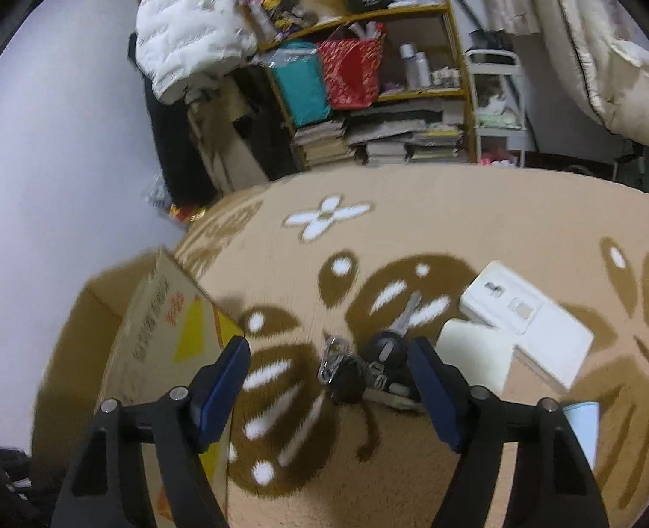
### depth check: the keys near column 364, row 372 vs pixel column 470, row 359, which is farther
The keys near column 364, row 372, it's more distant.

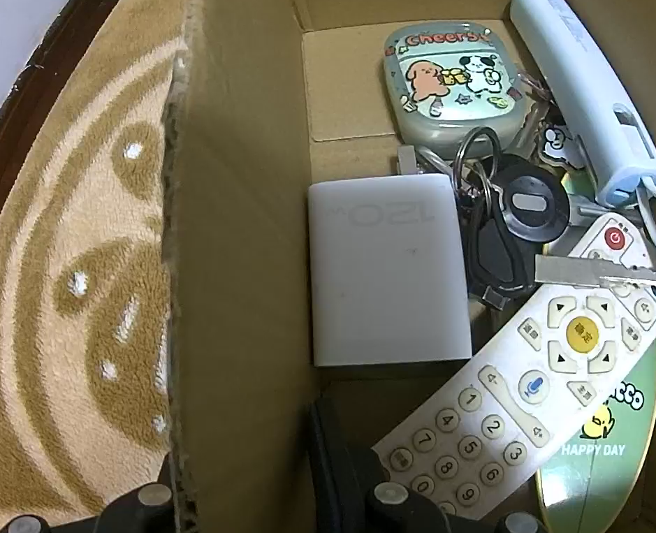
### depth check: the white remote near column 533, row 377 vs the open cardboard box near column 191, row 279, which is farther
The white remote, it's more distant.

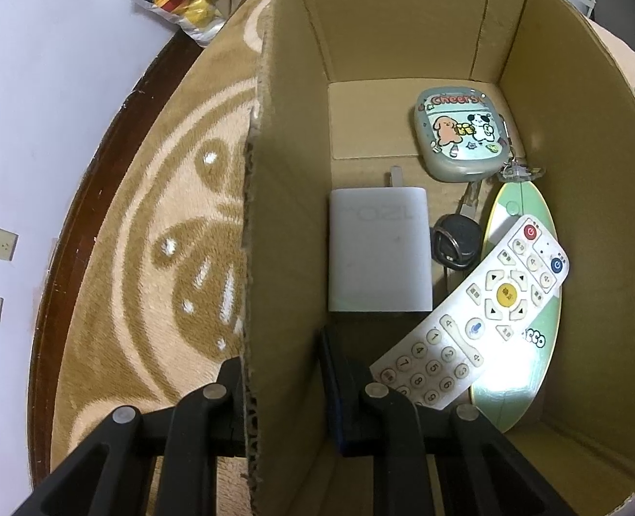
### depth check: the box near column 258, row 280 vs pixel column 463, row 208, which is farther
Pixel column 463, row 208, it's more distant.

